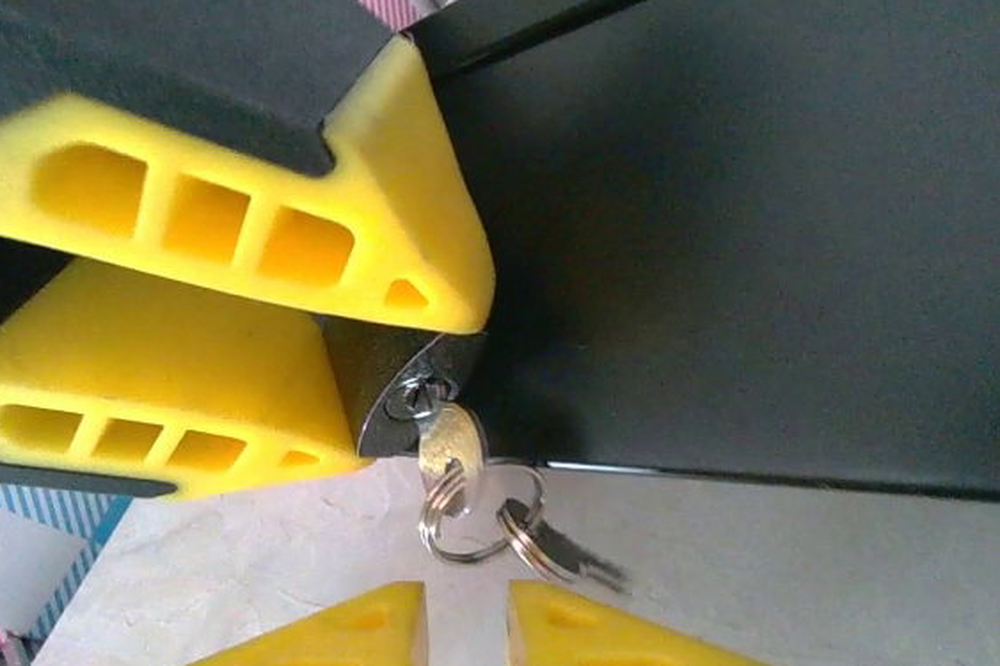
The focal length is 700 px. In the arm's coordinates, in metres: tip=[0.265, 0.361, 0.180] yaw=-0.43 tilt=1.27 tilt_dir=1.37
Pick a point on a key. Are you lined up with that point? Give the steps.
Key: at (453, 441)
Where the gripper would land if lowered vertically: below the image
Error right in the image ≈ 0.003 m
Error up in the image ≈ 0.024 m
Image right, in the arm's axes = (cos(yaw), sin(yaw)) = (cos(-0.43), sin(-0.43)) = (0.909, -0.417)
Image up, in the arm's axes = (-sin(yaw), cos(yaw)) = (0.417, 0.909)
Move = error right * image right + error up * image up = 0.003 * (0.909, -0.417) + 0.024 * (0.417, 0.909) = (0.013, 0.021) m
Goal = tip + move = (0.265, 0.361) + (0.013, 0.021) = (0.278, 0.382) m
Distance to move = sqrt(0.013^2 + 0.021^2) = 0.025 m
Lined up (within 0.02 m)? 0.025 >= 0.02, so no
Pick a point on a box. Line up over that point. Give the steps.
Box: at (746, 192)
Where the gripper would land if lowered vertically: below the image
Error right in the image ≈ 0.054 m
Error up in the image ≈ 0.034 m
Image right, in the arm's axes = (cos(yaw), sin(yaw)) = (cos(-0.43), sin(-0.43)) = (0.909, -0.417)
Image up, in the arm's axes = (-sin(yaw), cos(yaw)) = (0.417, 0.909)
Move = error right * image right + error up * image up = 0.054 * (0.909, -0.417) + 0.034 * (0.417, 0.909) = (0.063, 0.008) m
Goal = tip + move = (0.265, 0.361) + (0.063, 0.008) = (0.328, 0.369) m
Distance to move = sqrt(0.063^2 + 0.008^2) = 0.064 m
Lined up already (within 0.02 m)? 0.064 >= 0.02, so no
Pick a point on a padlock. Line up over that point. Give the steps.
Padlock: at (400, 384)
Where the gripper would land if lowered vertically: below the image
Error right in the image ≈ 0.000 m
Error up in the image ≈ 0.031 m
Image right, in the arm's axes = (cos(yaw), sin(yaw)) = (cos(-0.43), sin(-0.43)) = (0.909, -0.417)
Image up, in the arm's axes = (-sin(yaw), cos(yaw)) = (0.417, 0.909)
Move = error right * image right + error up * image up = 0.000 * (0.909, -0.417) + 0.031 * (0.417, 0.909) = (0.013, 0.028) m
Goal = tip + move = (0.265, 0.361) + (0.013, 0.028) = (0.278, 0.389) m
Distance to move = sqrt(0.013^2 + 0.028^2) = 0.031 m
Lined up already (within 0.02 m)? 0.031 >= 0.02, so no
